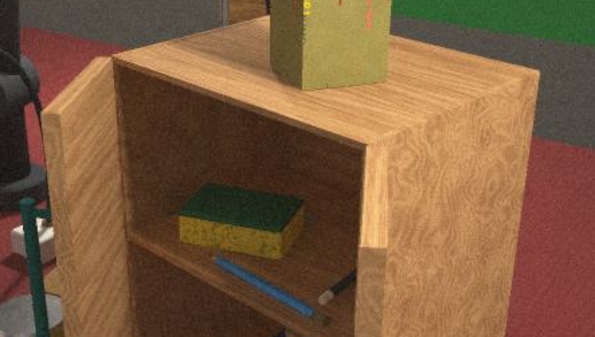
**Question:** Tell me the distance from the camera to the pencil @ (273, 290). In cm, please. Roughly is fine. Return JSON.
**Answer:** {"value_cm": 71}

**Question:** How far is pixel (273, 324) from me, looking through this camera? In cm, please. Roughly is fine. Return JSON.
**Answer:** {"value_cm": 97}

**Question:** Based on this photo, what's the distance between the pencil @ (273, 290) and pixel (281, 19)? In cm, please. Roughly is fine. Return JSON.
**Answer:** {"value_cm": 21}

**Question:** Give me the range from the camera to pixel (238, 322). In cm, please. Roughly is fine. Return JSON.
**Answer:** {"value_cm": 96}

